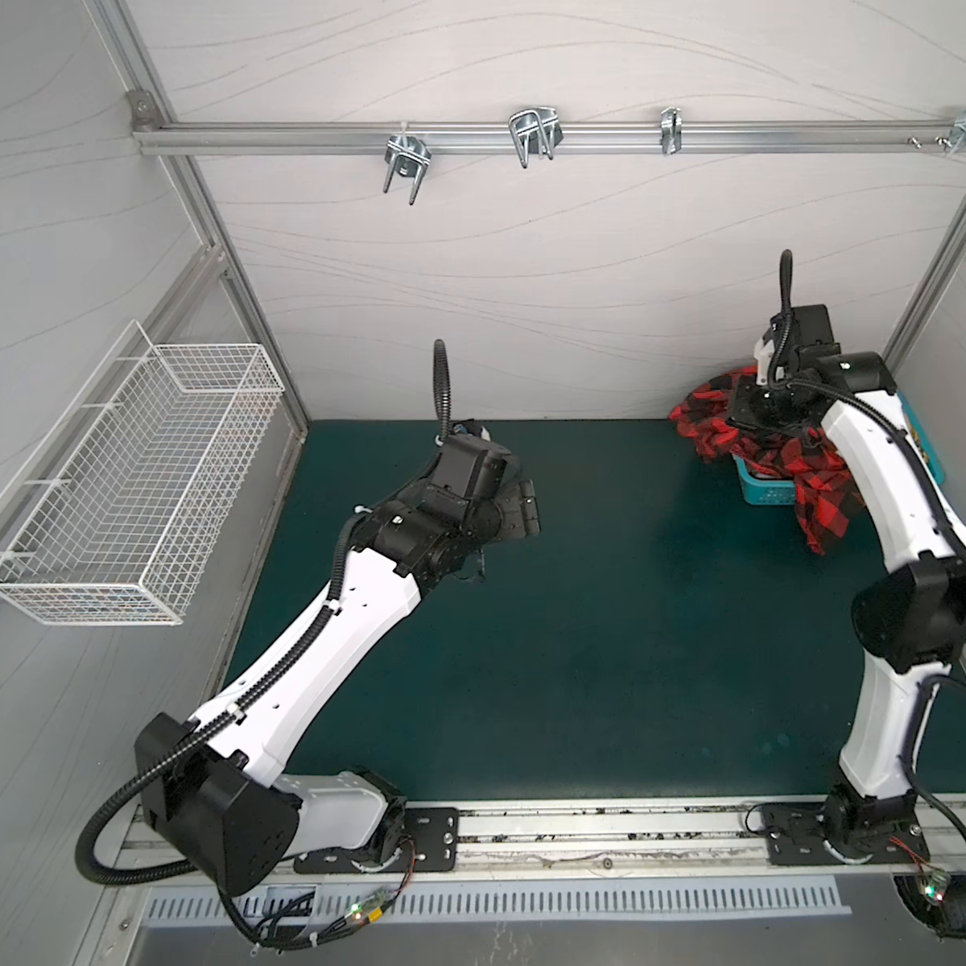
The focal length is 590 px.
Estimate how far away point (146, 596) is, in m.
0.560
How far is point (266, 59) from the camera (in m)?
0.777
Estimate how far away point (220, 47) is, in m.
0.774
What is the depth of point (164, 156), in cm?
84.1
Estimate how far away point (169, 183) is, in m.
0.865
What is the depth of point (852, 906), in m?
0.712
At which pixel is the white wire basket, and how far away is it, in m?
(94, 518), 0.674 m
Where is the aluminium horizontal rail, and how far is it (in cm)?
(150, 135), 78.8 cm
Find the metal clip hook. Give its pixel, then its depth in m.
(671, 138), 0.806 m
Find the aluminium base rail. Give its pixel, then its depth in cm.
(503, 844), 76.1 cm
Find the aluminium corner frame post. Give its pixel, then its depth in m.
(145, 105), 0.785 m
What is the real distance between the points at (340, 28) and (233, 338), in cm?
52.6
